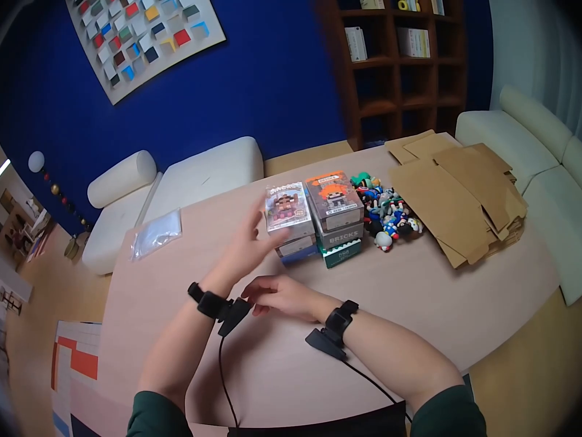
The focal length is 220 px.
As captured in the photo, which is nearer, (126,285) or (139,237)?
(126,285)

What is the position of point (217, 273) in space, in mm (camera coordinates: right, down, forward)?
(-108, 81, 313)

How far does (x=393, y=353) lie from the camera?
0.828 feet

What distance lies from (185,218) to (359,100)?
146.0cm

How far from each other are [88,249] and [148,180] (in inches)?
36.65

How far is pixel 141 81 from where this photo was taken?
1.28 m

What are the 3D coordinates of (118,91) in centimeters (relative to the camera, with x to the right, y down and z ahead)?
(-149.5, -112.1, 127.9)

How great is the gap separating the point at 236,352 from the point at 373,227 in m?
0.38

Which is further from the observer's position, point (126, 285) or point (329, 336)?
point (126, 285)

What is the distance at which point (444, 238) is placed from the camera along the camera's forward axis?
0.34 m

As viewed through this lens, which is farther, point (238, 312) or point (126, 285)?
point (126, 285)

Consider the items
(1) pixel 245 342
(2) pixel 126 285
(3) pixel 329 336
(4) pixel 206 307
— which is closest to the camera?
(4) pixel 206 307

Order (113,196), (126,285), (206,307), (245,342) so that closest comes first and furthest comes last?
(206,307) → (245,342) → (126,285) → (113,196)

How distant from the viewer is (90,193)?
1.70 m

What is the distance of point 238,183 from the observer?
1422 millimetres

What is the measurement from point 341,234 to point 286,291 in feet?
0.48

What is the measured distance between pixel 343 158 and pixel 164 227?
604mm

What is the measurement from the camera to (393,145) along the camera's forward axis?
594 millimetres

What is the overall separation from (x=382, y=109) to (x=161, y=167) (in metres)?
2.08

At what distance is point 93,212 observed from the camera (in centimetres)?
188.9

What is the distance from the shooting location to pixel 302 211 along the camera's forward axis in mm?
395

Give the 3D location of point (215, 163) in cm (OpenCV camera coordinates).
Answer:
(-59.3, -43.6, 165.8)

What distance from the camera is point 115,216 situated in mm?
1566
